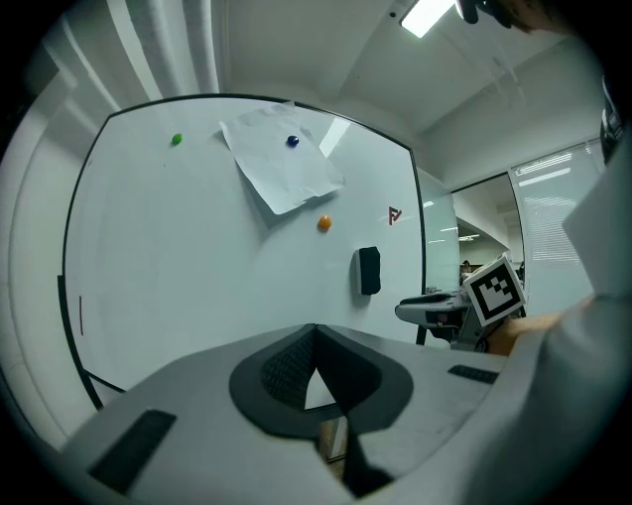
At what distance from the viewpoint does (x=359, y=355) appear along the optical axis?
6.5 cm

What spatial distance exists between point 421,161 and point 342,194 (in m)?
2.592

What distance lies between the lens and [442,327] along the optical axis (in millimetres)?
174

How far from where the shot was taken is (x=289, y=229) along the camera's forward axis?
0.319 metres

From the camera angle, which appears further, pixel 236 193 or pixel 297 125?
pixel 297 125

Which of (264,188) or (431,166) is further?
(431,166)

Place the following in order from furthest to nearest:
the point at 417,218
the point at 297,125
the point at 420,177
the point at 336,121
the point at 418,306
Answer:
1. the point at 420,177
2. the point at 417,218
3. the point at 336,121
4. the point at 297,125
5. the point at 418,306

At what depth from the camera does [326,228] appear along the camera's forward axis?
34.6 cm

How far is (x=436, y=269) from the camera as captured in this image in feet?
4.963

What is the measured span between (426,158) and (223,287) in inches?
123.71

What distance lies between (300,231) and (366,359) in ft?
0.948

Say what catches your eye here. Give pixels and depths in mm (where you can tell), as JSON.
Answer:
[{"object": "green magnet", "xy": [178, 141]}, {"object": "blue magnet", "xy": [292, 141], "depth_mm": 324}]

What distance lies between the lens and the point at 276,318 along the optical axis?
300 millimetres

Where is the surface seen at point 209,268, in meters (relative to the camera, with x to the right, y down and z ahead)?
(-0.214, 0.032, 0.265)

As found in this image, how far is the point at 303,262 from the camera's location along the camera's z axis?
325 mm

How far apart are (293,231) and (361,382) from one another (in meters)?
0.293

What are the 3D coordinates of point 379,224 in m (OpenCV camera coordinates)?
(0.178, -0.078, 0.397)

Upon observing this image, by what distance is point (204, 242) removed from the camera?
264 millimetres
